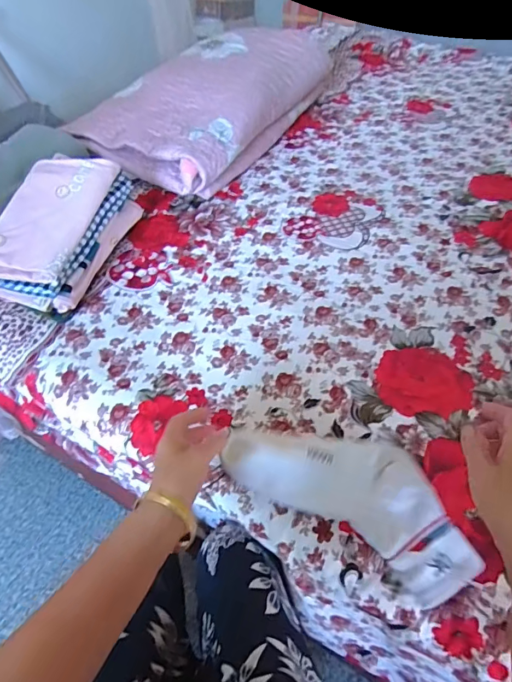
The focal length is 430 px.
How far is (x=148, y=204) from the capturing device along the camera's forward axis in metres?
0.898

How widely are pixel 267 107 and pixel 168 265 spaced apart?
1.673ft

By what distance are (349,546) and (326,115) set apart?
43.99 inches

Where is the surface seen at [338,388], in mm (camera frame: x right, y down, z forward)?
(114, 65, 583)

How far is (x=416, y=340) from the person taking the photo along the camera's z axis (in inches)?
25.28

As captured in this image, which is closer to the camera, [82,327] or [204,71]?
[82,327]

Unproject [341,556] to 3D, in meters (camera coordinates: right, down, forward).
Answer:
(0.089, 0.226, 0.444)

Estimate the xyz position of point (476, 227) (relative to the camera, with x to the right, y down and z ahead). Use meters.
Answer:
(0.429, -0.222, 0.827)

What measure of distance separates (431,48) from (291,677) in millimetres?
1911

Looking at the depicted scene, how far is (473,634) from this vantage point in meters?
0.395

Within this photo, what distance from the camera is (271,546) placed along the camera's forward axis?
1.548 feet

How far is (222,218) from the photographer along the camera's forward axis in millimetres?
854

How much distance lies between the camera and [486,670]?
15.31 inches

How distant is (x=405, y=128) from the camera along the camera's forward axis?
1.123 m

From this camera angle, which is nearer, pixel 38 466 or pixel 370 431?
pixel 370 431

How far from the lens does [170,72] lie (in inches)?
42.34

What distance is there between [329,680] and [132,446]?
22.92 inches

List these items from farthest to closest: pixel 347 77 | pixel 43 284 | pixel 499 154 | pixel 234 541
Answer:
pixel 347 77 → pixel 499 154 → pixel 43 284 → pixel 234 541

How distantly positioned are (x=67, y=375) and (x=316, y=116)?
38.71 inches

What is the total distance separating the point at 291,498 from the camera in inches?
18.36

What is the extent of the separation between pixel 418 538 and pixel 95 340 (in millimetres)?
499

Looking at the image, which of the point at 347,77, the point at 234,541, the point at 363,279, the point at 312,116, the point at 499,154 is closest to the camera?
the point at 234,541
